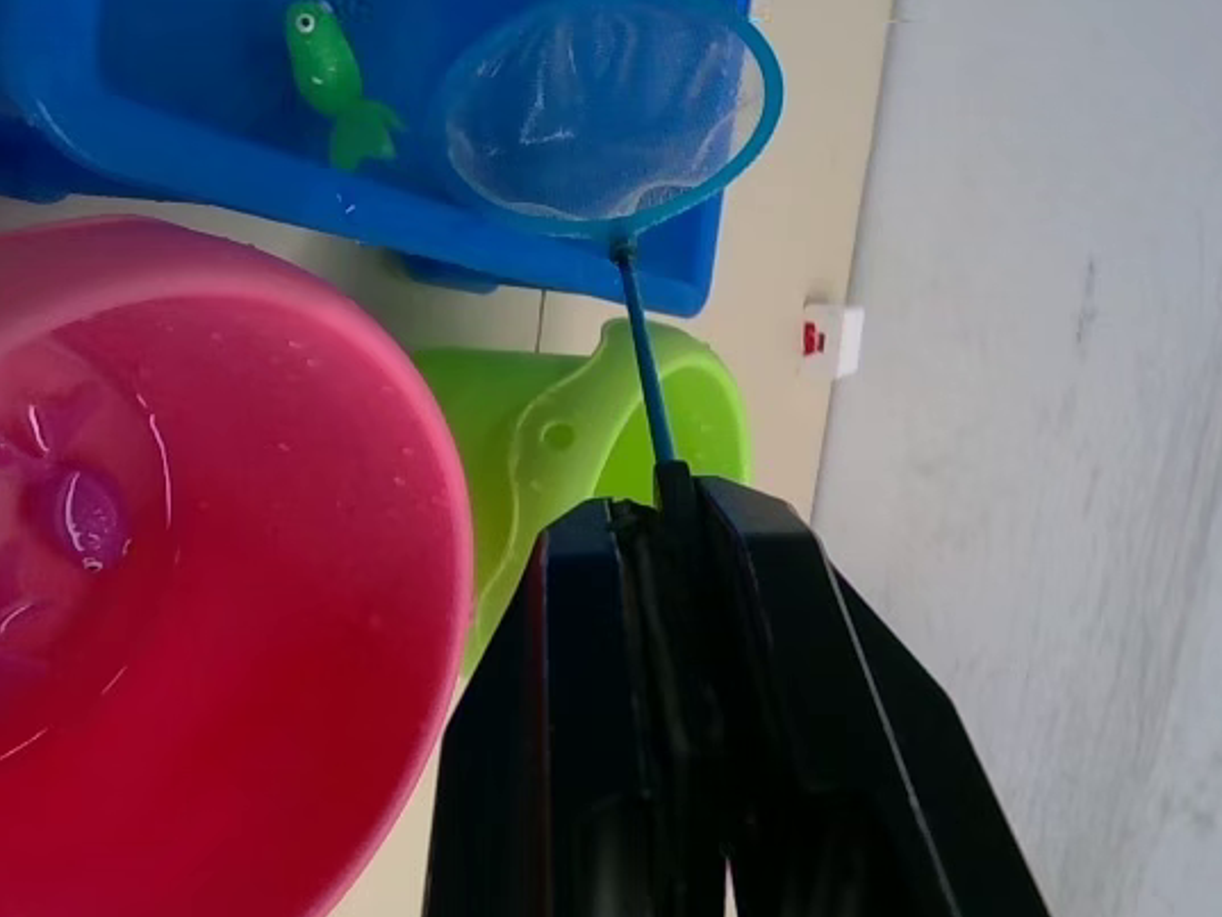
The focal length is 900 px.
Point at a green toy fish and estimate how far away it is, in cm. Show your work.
Pixel: (326, 69)
Edge pixels: (300, 0), (373, 157)
Size in the image = sqrt((373 - 300)^2 + (157 - 0)^2) = 173 px
Real size: about 3.8 cm
Distance from the camera = focal length * real size / size in the image = 900 * 3.8 / 173 = 19.8 cm
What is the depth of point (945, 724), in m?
0.062
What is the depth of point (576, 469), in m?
0.209
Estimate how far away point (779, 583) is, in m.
0.068
